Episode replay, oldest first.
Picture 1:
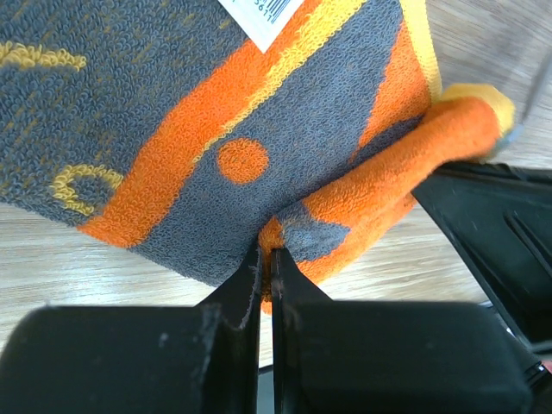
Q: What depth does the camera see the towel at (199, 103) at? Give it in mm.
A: Estimated at 102 mm.
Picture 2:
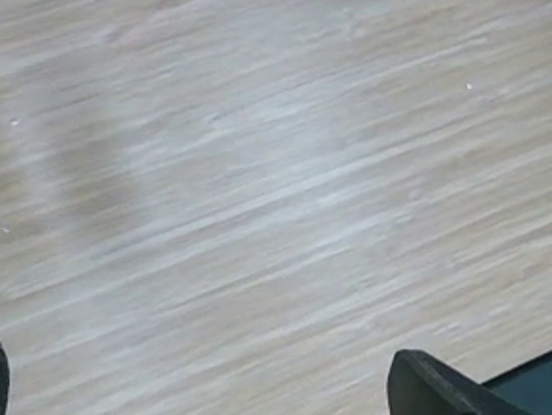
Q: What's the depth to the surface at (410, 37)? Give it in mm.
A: Its depth is about 354 mm.
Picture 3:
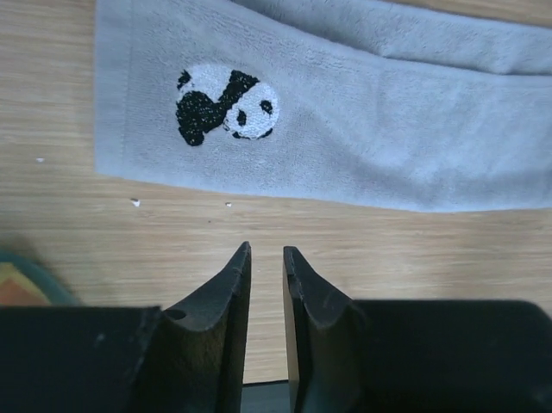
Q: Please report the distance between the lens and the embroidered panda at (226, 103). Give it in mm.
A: 210 mm, roughly.
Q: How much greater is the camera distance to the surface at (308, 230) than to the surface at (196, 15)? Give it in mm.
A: 106 mm.
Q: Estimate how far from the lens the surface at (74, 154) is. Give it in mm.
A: Depth: 213 mm.
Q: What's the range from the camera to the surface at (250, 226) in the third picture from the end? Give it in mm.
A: Roughly 137 mm.
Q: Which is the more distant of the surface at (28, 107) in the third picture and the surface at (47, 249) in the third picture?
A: The surface at (47, 249) in the third picture is further away.
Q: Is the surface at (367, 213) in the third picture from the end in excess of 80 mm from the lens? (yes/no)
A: Yes.
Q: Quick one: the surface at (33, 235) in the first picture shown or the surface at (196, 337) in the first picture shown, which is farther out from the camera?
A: The surface at (33, 235) in the first picture shown, I'd say.
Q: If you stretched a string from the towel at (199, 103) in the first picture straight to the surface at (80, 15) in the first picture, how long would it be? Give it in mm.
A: That's roughly 35 mm.
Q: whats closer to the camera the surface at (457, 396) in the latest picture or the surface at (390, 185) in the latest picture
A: Pretty sure it's the surface at (457, 396) in the latest picture.
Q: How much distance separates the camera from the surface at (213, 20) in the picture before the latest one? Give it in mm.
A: Approximately 320 mm.
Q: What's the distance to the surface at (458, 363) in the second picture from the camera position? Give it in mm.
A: 385 mm from the camera.
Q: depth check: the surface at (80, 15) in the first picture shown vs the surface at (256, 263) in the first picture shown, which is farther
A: The surface at (256, 263) in the first picture shown sits farther back.
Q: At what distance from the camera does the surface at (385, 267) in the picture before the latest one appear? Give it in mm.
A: Looks like 363 mm.
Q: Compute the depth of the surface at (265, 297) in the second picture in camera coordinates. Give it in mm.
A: The camera is 343 mm from the surface at (265, 297) in the second picture.
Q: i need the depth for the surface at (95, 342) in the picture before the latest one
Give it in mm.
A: The surface at (95, 342) in the picture before the latest one sits about 317 mm away.
